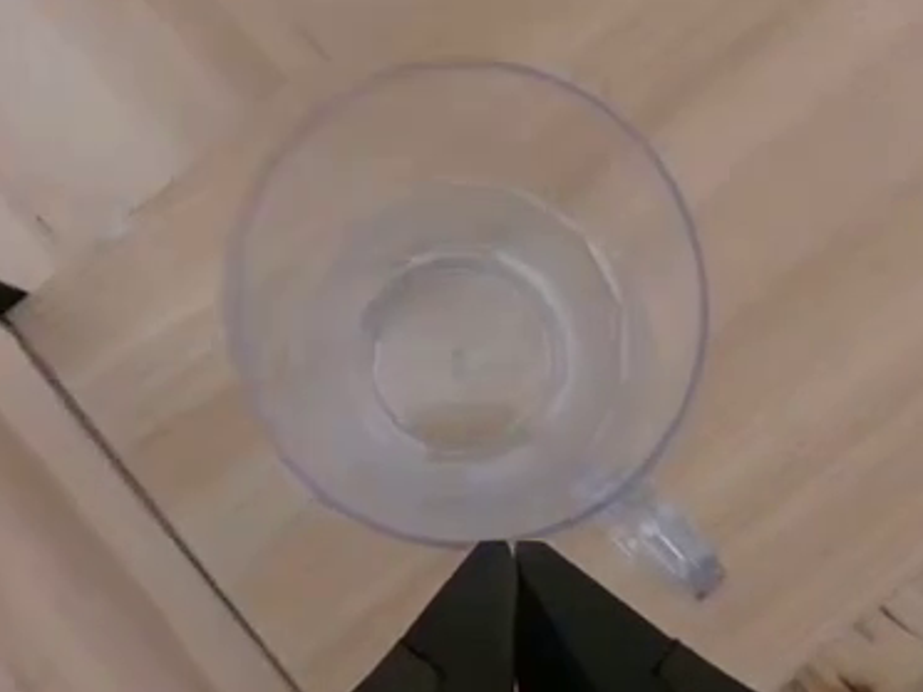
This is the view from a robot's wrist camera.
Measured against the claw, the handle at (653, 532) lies right.
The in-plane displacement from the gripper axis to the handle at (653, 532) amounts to 0.04m right and 0.04m down.
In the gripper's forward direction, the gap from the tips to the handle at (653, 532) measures 0.10m.
